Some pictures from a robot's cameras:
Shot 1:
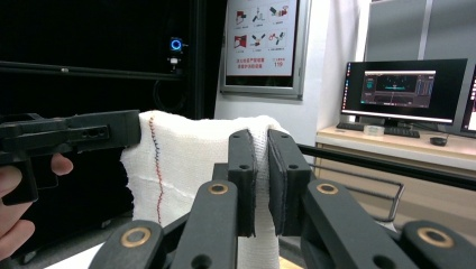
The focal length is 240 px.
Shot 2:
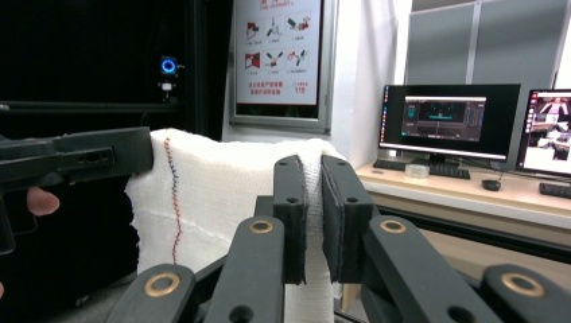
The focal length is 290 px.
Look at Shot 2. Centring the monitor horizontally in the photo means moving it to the left.
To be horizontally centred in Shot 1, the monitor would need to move left.
